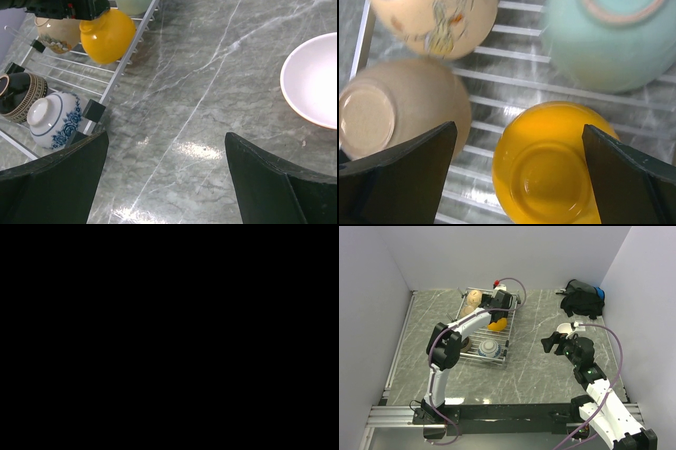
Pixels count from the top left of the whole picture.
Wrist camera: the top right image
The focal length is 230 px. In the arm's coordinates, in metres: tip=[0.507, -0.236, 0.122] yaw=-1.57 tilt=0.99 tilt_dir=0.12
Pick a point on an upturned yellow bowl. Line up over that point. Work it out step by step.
Upturned yellow bowl: at (547, 173)
Going straight down, the gripper lands at: (519, 128)
Gap right in the picture ~ 0.019 m
Gap up in the picture ~ -0.026 m
Picture right, in the arm's axes = (cos(yaw), sin(yaw)) = (cos(-1.57), sin(-1.57)) = (0.001, -1.000)
Picture up, in the arm's axes = (-sin(yaw), cos(yaw)) = (1.000, 0.001)
Move = gap right * picture right + gap up * picture up = 0.019 * (0.001, -1.000) + (-0.026) * (1.000, 0.001) = (-0.026, -0.019) m
Goal = tip + move = (0.507, -0.236) + (-0.026, -0.019) = (0.481, -0.255) m
Length of the move = sqrt((-0.026)**2 + (-0.019)**2) = 0.032 m
Already lined up (within 0.02 m)? 0.032 >= 0.02, so no
